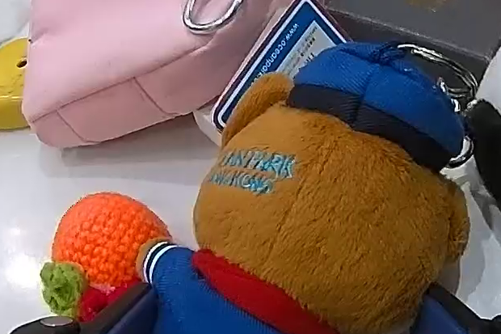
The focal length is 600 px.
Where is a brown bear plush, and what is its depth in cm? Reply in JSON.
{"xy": [330, 216], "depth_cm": 12.5}
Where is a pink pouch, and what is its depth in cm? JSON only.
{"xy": [147, 15], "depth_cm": 22.0}
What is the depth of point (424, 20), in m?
0.229
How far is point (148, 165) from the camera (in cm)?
25.6
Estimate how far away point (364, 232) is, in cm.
12.5
